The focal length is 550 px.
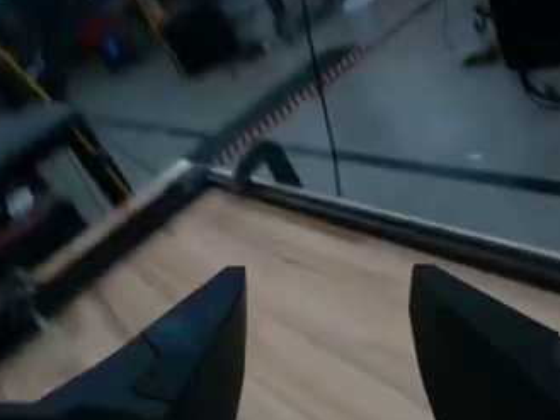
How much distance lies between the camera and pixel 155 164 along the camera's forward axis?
3.800 metres

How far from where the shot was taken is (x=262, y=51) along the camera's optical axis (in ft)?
16.251

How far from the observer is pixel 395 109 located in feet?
9.316

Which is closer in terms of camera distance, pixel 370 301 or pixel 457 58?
pixel 370 301

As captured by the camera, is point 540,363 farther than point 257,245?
No

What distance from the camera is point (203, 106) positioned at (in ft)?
14.482

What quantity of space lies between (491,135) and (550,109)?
246mm

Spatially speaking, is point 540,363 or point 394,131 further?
point 394,131

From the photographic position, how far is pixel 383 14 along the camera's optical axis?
426.4 centimetres

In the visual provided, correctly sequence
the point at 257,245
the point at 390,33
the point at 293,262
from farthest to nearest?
the point at 390,33 > the point at 257,245 > the point at 293,262

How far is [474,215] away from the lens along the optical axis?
74.21 inches

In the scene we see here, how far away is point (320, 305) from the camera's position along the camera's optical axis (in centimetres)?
53.2

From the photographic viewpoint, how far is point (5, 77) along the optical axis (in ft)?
4.605

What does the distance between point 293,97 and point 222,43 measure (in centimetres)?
182.9

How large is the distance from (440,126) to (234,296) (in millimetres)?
2529

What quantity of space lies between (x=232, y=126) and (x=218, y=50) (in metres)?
1.771

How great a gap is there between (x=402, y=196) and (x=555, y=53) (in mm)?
944

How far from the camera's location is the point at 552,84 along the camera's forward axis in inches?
90.03

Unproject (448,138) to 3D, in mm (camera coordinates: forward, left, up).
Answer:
(2366, -724, 308)

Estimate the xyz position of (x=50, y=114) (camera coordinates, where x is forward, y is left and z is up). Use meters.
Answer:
(1.206, 0.507, 0.211)

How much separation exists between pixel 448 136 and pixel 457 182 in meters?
0.371

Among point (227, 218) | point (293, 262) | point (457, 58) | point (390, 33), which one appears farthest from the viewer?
point (390, 33)

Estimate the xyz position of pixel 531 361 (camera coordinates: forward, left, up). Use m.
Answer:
(0.067, -0.030, -0.018)
